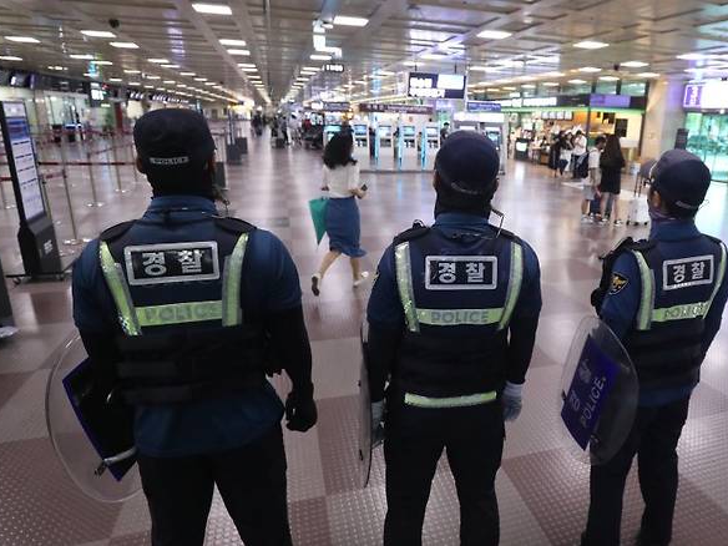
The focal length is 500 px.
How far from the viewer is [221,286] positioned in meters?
1.34

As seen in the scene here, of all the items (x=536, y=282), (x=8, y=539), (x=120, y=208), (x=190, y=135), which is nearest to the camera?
(x=190, y=135)

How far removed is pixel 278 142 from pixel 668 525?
26.3m

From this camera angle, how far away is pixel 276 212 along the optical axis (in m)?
9.36

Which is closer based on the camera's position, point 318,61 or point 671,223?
point 671,223

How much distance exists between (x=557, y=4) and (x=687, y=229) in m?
7.83

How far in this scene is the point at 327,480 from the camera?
8.64ft

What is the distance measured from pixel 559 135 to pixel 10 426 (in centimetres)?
1830

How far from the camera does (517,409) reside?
1.82 metres

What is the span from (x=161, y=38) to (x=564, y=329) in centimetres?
1252

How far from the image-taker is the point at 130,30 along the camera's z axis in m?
11.6

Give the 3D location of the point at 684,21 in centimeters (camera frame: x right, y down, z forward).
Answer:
(580, -454, 911)

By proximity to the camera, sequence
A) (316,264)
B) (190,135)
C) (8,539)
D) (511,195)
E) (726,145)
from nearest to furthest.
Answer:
(190,135) < (8,539) < (316,264) < (511,195) < (726,145)

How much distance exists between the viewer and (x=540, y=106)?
20.3 m

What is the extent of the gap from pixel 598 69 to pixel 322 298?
54.4ft

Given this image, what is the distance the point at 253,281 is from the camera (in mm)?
1372

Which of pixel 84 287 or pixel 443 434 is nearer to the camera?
pixel 84 287

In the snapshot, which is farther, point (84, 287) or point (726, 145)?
point (726, 145)

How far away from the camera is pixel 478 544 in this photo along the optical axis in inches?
66.1

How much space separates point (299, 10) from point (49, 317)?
7.21 m

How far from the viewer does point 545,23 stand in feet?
31.8

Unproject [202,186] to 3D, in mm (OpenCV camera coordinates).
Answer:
(-457, -245, 1395)

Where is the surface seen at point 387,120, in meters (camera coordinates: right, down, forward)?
(0.83, -5.56, 18.10)
